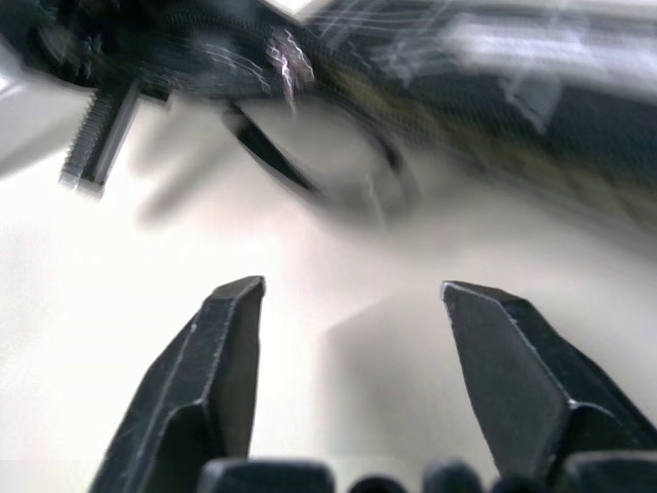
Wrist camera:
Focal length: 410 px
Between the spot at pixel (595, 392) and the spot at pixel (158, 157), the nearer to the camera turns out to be the spot at pixel (595, 392).
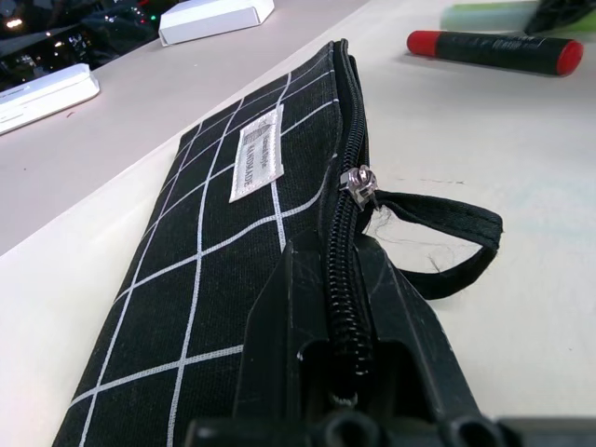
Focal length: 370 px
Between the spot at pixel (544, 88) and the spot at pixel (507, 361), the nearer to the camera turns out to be the spot at pixel (507, 361).
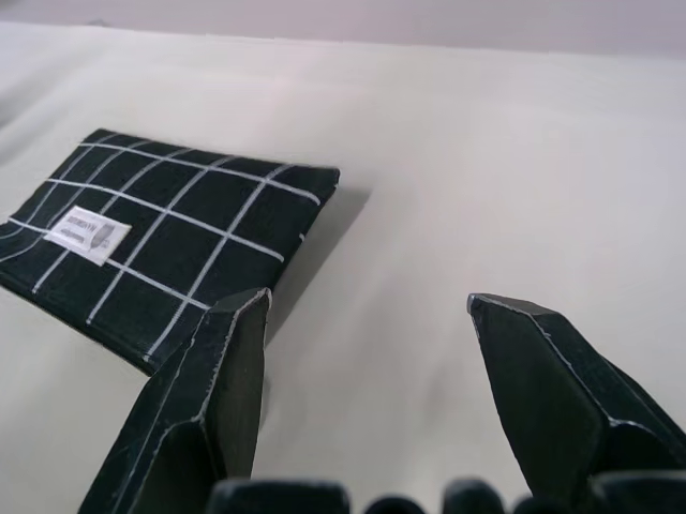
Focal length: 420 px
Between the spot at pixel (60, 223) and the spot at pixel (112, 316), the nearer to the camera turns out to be the spot at pixel (112, 316).
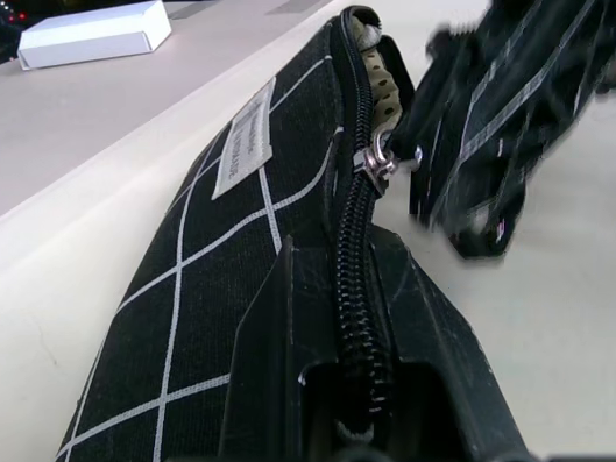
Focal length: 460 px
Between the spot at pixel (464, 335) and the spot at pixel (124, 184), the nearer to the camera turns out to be the spot at pixel (464, 335).
